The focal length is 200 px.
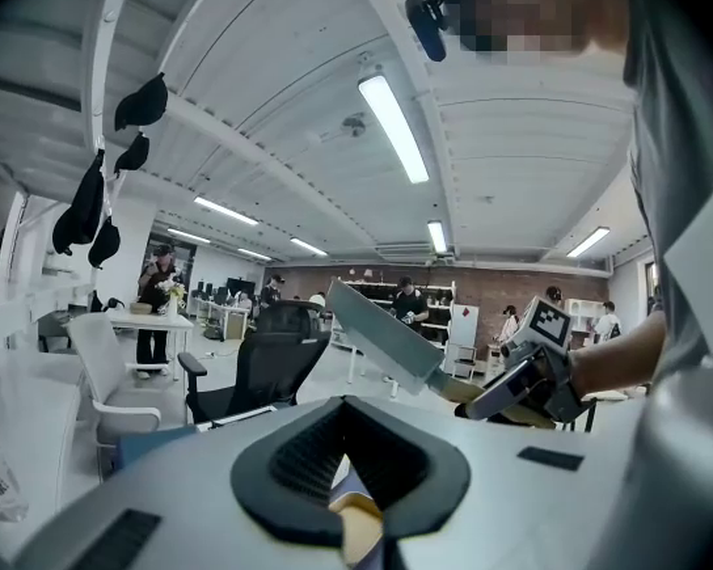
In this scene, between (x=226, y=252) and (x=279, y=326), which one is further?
(x=226, y=252)

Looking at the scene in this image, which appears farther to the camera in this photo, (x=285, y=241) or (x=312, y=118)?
(x=285, y=241)

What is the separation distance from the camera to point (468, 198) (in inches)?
102.80

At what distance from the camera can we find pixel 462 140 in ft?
5.553

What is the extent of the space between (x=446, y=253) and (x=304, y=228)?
3313mm

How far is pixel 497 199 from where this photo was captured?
2.476 metres

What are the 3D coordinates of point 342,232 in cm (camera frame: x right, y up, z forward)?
(-30.7, 121.5, 449.0)

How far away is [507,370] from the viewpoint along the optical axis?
0.233 m

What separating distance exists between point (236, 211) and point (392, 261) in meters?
3.613

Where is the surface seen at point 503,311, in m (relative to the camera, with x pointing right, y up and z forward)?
(3.222, -0.535, 3.815)

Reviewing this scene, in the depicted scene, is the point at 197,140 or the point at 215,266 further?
the point at 215,266

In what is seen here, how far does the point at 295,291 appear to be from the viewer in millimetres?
5078

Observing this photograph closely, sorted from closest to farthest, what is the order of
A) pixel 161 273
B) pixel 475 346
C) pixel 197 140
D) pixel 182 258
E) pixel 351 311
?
pixel 351 311 < pixel 161 273 < pixel 197 140 < pixel 475 346 < pixel 182 258

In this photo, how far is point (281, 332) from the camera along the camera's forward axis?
73.0 cm

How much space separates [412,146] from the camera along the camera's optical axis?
1.506m

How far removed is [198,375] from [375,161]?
2.674 metres

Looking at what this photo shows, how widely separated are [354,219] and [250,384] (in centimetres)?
368.7

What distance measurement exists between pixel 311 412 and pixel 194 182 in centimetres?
422.4

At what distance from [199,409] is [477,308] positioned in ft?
14.655

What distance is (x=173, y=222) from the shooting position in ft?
12.682

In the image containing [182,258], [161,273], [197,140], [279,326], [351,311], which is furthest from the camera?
[182,258]

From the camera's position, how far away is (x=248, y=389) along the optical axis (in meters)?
0.635

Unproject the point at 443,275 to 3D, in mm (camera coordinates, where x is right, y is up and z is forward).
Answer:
(2037, 224, 4483)
